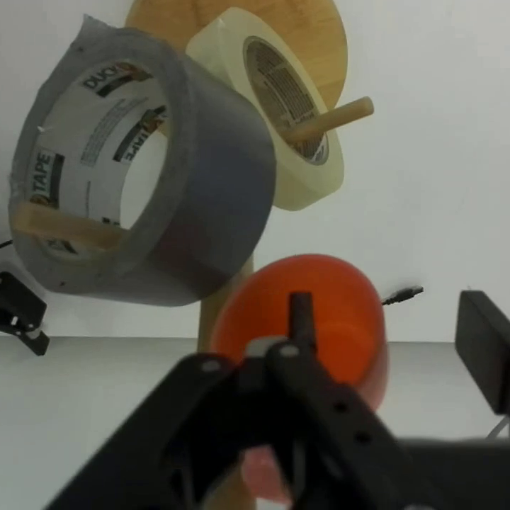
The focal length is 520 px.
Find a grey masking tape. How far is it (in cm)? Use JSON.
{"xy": [125, 87], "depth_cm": 20.8}
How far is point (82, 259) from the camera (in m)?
0.184
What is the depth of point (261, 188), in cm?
19.8
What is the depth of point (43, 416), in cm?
58.2
